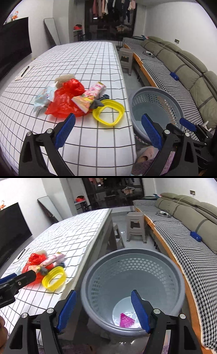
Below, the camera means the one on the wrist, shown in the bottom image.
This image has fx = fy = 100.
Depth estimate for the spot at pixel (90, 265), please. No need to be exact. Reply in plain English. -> The scene depth at the spot at pixel (90, 265) is 0.31 metres.
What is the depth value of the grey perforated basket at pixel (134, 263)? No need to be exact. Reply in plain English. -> From where the picture was taken, the grey perforated basket at pixel (134, 263) is about 0.34 metres away.
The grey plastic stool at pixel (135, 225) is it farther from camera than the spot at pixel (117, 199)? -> Nope.
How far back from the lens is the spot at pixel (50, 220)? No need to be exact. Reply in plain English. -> The spot at pixel (50, 220) has a depth from the camera of 1.98 metres.
